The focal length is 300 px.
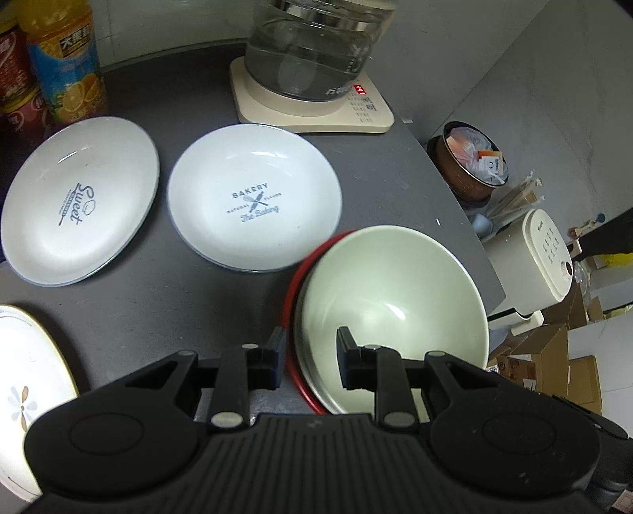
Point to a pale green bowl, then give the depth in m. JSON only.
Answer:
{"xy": [392, 293], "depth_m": 0.236}

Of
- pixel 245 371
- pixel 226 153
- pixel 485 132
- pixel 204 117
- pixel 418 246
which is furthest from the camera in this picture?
pixel 485 132

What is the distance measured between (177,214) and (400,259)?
19.2 cm

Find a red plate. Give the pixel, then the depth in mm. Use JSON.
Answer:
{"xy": [295, 293], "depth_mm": 193}

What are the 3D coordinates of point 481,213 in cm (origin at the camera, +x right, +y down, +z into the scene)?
(48.0, -14.3, 74.2)

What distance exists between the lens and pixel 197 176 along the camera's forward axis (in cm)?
26.8

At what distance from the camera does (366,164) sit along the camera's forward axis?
0.36 metres

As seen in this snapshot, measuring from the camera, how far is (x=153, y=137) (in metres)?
0.29

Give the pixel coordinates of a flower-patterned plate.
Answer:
(28,388)

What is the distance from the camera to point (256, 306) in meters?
0.26

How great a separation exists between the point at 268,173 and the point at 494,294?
33.9 centimetres

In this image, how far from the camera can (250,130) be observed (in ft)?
0.96

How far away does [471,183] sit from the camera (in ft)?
2.13

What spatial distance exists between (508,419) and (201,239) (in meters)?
0.25

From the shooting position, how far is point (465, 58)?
564 millimetres

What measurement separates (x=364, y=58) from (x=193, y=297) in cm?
31.1

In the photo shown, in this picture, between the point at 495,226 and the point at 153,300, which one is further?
the point at 495,226

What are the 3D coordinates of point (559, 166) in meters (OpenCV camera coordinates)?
(0.696, -0.275, 0.585)

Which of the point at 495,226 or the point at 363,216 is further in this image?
the point at 495,226

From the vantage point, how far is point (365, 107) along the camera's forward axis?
371 mm
